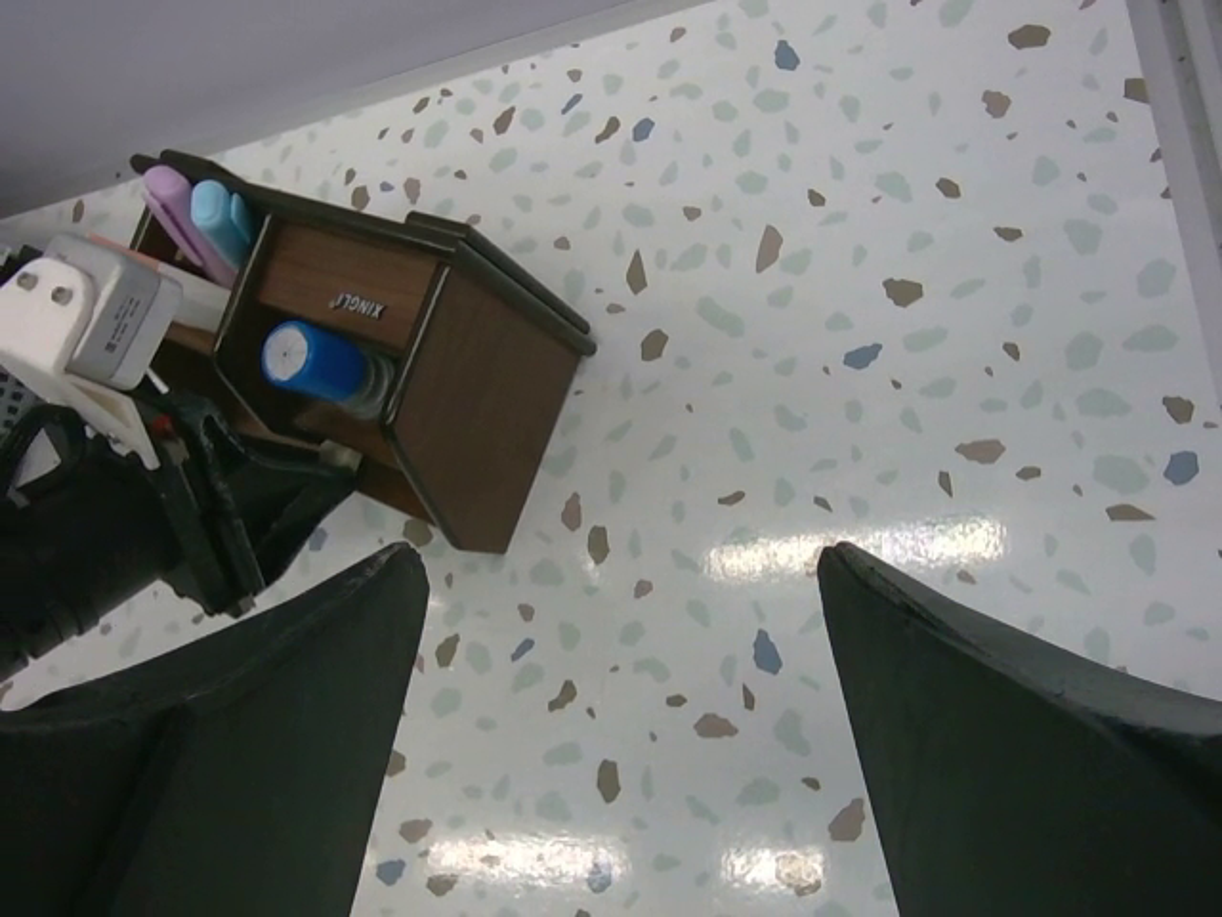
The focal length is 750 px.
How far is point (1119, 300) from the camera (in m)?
0.346
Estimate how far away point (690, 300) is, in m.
0.413
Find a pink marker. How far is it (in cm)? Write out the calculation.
Pixel: (167, 191)
Endpoints: (154, 166), (214, 281)
Size in the image = √((214 − 154)² + (281 − 166)²) = 130 px
Physical size ≈ 6.0 cm
Depth = focal length × physical size ÷ size in the image = 750 × 6.0 ÷ 130 = 34.6 cm
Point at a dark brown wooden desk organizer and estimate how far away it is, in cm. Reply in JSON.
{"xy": [485, 348], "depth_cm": 33.9}
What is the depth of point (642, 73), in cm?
45.0
